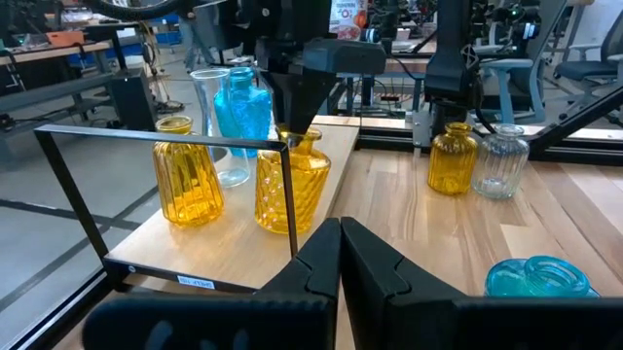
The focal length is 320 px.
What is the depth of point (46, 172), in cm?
251.4
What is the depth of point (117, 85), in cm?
311.5
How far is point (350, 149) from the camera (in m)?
0.52
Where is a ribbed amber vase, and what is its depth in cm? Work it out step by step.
Position in the image: (453, 154)
Endpoints: (449, 194), (456, 122)
Span in pixels = sqrt((456 - 449)**2 + (194 - 122)**2) = 72 px
True span ~ 10.4 cm
Depth = focal length * true span / span in pixels = 320 * 10.4 / 72 = 46.2 cm
